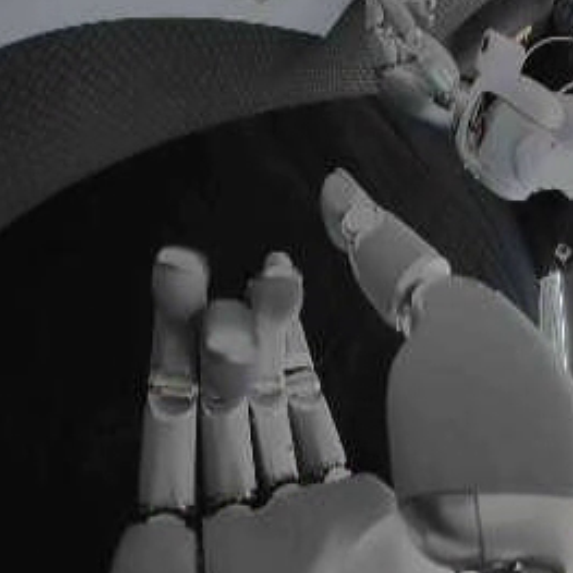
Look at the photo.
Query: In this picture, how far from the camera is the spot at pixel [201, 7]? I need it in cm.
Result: 19.3 cm
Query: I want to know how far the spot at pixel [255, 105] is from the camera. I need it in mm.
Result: 396 mm
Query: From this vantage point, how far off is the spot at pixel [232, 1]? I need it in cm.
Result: 20.5 cm
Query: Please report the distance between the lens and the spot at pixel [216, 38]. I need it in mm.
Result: 237 mm
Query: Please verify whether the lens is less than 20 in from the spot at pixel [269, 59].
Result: yes
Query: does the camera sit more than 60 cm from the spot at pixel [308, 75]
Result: no
